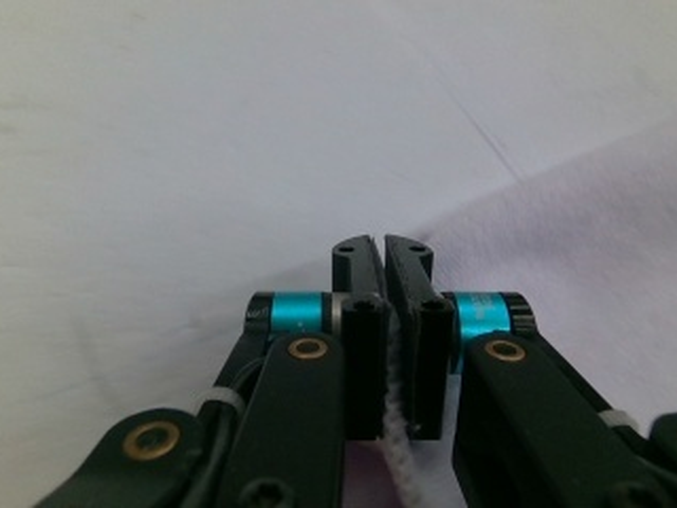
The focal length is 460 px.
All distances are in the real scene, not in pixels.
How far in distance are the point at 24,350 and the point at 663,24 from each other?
382 mm

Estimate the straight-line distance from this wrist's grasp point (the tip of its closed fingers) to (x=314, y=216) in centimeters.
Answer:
2.9

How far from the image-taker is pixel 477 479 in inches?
2.82

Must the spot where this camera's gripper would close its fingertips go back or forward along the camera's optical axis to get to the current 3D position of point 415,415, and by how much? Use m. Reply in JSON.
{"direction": "back", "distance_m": 0.031}

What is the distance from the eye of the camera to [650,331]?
0.147 m

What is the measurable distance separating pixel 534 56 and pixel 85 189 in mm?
206

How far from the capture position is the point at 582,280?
15.0cm

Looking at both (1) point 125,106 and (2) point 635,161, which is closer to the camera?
(1) point 125,106

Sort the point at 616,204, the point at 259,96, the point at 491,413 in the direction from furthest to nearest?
the point at 616,204 > the point at 259,96 > the point at 491,413

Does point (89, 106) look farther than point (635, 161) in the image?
No

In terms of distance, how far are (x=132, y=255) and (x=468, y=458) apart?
8.5 centimetres

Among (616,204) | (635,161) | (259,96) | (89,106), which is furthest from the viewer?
(635,161)

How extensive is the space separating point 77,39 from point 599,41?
25.8 centimetres

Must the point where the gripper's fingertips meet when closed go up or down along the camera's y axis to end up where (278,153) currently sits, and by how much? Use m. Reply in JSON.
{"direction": "up", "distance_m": 0.038}

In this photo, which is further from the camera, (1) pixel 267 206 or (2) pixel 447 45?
(2) pixel 447 45

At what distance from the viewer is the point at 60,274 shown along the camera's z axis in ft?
0.331

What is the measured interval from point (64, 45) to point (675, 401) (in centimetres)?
21.0

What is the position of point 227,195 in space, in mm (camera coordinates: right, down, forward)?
(-30, -16, 125)

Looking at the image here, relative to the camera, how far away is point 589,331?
13.9 centimetres

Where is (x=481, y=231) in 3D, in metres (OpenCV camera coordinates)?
(0.045, -0.007, 0.147)

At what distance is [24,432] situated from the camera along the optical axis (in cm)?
8.4

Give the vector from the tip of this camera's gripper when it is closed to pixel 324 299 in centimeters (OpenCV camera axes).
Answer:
(-1.1, 0.1, -3.2)

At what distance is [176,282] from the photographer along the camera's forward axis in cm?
10.8

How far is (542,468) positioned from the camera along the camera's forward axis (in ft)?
0.165

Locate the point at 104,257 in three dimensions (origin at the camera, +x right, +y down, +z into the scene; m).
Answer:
(-0.055, 0.001, 0.106)

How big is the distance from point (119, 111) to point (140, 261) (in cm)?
5.0

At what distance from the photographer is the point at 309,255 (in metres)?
0.123
